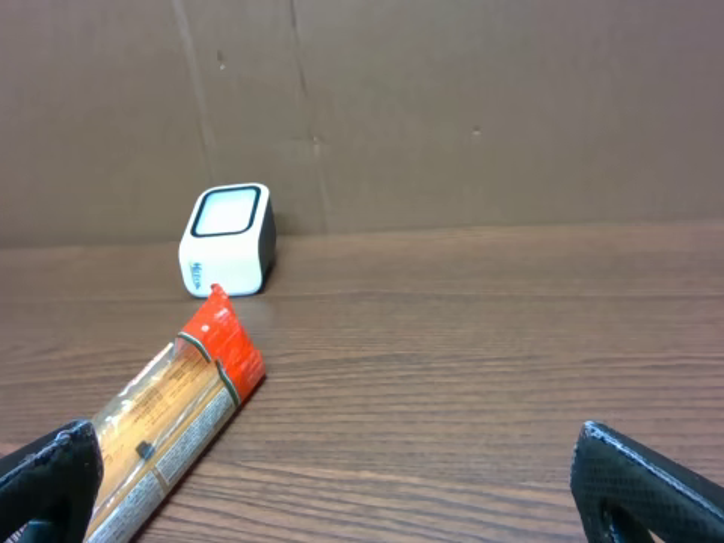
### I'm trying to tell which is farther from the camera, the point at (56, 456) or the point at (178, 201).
The point at (178, 201)

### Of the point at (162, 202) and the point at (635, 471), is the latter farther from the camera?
Nope

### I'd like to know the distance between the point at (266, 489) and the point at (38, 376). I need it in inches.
11 inches

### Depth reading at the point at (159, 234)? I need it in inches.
28 inches

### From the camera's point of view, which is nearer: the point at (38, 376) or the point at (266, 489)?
The point at (266, 489)

